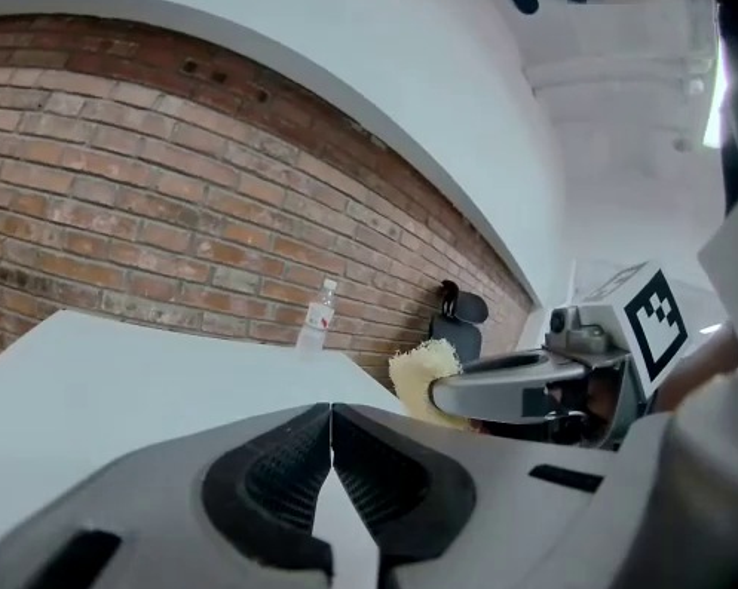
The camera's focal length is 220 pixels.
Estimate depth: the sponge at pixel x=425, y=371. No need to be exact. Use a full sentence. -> The distance from the camera to the sponge at pixel x=425, y=371 is 16 centimetres.
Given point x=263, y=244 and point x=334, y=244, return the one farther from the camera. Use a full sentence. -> Of point x=263, y=244 and point x=334, y=244, the one farther from the camera is point x=334, y=244.
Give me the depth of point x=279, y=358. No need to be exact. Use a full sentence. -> The distance from the camera to point x=279, y=358 comes out to 52 centimetres.
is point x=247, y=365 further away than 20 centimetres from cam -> yep
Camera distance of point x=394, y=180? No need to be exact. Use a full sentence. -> The depth at point x=394, y=180 is 71 centimetres.
